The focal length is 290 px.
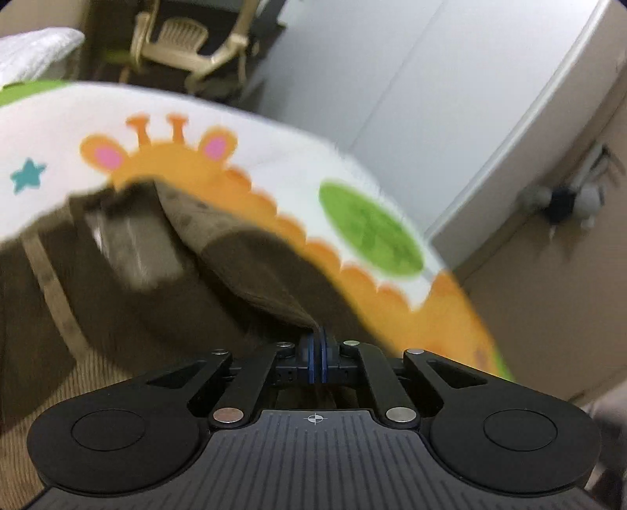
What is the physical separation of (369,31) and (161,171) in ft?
2.96

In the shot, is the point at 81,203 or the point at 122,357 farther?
the point at 81,203

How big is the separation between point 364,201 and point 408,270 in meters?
0.11

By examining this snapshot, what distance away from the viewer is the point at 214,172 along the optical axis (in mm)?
286

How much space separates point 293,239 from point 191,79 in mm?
881

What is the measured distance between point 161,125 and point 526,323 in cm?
124.2

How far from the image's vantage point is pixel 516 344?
948mm

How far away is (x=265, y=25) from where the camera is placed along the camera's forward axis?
709mm

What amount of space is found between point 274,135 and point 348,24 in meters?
0.82

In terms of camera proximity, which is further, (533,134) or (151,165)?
(533,134)

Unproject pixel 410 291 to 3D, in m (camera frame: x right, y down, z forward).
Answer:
(0.102, 0.035, 0.308)

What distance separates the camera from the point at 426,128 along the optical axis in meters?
0.69

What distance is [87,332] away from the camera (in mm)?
123

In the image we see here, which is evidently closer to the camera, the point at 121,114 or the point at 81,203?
the point at 81,203

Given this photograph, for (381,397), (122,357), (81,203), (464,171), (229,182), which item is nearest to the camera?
(381,397)

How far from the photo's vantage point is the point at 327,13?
34.91 inches

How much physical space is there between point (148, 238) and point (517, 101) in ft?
2.38

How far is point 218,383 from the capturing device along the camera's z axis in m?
0.08

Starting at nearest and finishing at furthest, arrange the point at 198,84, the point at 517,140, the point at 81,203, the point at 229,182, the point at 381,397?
the point at 381,397
the point at 81,203
the point at 229,182
the point at 517,140
the point at 198,84

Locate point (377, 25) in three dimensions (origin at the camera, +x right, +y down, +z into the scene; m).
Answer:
(0.198, -0.761, 0.726)

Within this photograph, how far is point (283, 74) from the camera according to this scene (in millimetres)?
1161

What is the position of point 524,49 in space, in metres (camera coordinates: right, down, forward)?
(0.480, -0.481, 0.416)

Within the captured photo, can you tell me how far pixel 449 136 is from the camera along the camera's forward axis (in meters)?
0.64
